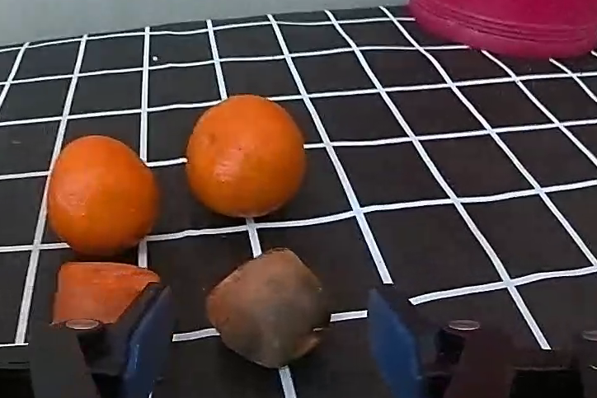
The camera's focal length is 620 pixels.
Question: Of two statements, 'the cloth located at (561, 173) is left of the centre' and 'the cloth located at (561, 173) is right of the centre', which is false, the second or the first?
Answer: The first

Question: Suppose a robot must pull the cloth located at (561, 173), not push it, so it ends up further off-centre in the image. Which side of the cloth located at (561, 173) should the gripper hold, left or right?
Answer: Right

